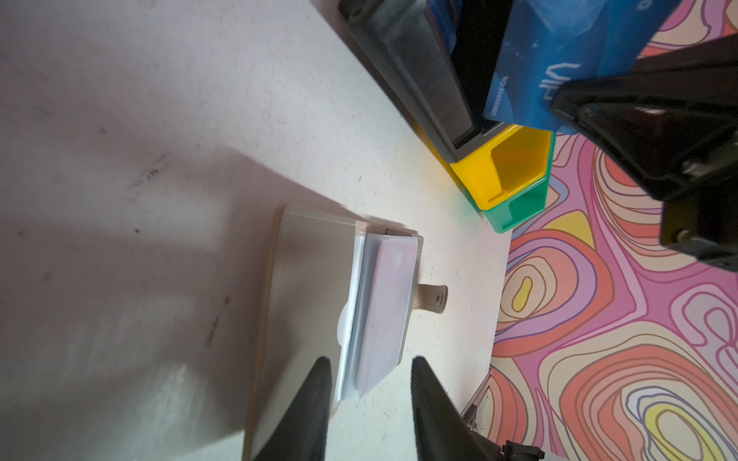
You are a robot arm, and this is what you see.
Can you tell if the surface at 563,319 is more than 1.4 meters away from the camera?
Answer:
no
Between the surface at 662,193 and the surface at 208,204, how far is it? Give it in meters.
Answer:
Looks like 0.214 meters.
Looking at this photo, would you say the surface at 412,38 is nearer to the camera than the surface at 662,193?
Answer:
yes
Estimate depth: the surface at 208,204. Give it in meters.
Answer:
0.086 meters.
distance from camera to the surface at 80,417? Give it in meters.
Answer:
It's roughly 0.070 meters from the lens.
